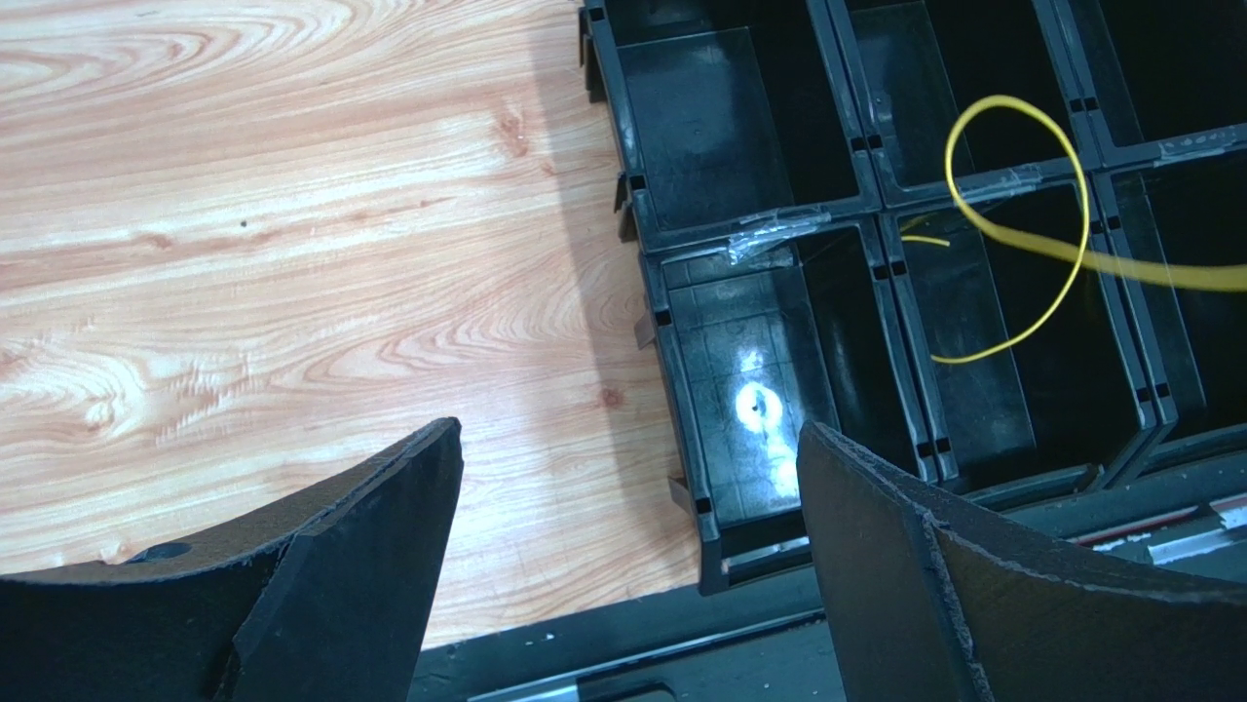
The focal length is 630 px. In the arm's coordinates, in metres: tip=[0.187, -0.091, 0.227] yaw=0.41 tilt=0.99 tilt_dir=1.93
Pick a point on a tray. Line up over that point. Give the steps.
Tray: pixel (761, 366)
Spot straight below the gripper: (600, 431)
Error right in the image ≈ 0.095 m
Error up in the image ≈ 0.040 m
Image right, in the arm's axes = (cos(yaw), sin(yaw)) = (cos(0.41), sin(0.41)) = (0.917, 0.399)
Image up, in the arm's axes = (-sin(yaw), cos(yaw)) = (-0.399, 0.917)
Move = error right × image right + error up × image up = 0.095 × (0.917, 0.399) + 0.040 × (-0.399, 0.917) = (0.071, 0.075) m
Target = tip + move = (0.187, -0.091) + (0.071, 0.075) = (0.258, -0.016) m
Distance to move = √(0.071² + 0.075²) = 0.103 m
Lined up already (within 0.02 m)? 0.103 ≥ 0.02, so no
